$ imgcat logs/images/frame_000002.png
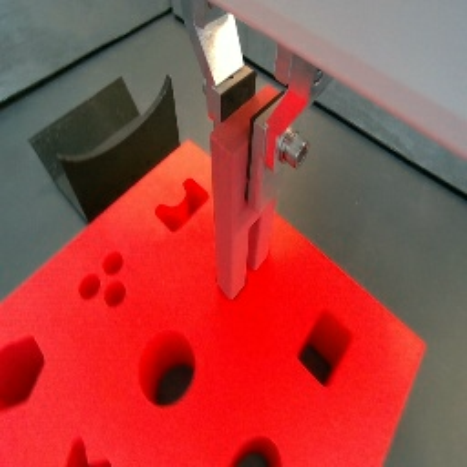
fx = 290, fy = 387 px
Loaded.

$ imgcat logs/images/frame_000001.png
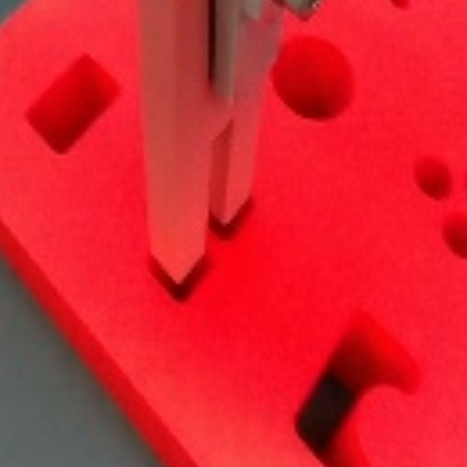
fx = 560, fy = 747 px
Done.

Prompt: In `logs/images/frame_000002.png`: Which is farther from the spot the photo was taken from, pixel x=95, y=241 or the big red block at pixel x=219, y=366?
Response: pixel x=95, y=241

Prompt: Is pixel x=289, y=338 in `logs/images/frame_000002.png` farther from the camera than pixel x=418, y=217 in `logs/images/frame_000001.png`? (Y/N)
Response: N

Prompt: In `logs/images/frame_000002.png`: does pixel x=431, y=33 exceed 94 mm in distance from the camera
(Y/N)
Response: N

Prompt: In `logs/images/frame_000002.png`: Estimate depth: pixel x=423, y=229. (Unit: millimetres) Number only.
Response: 286

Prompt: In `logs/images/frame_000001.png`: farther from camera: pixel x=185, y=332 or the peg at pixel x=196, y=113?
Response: pixel x=185, y=332

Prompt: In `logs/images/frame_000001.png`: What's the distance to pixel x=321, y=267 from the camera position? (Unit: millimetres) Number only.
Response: 206

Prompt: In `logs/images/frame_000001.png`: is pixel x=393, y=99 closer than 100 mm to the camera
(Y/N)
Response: N

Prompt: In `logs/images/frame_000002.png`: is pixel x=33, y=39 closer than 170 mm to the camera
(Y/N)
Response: N

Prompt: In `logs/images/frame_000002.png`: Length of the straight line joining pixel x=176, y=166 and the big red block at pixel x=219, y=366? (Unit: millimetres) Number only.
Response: 140

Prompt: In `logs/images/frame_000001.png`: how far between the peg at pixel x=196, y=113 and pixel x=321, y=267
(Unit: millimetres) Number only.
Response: 81

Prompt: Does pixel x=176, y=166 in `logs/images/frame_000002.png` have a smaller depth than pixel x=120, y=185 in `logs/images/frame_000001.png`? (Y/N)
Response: N

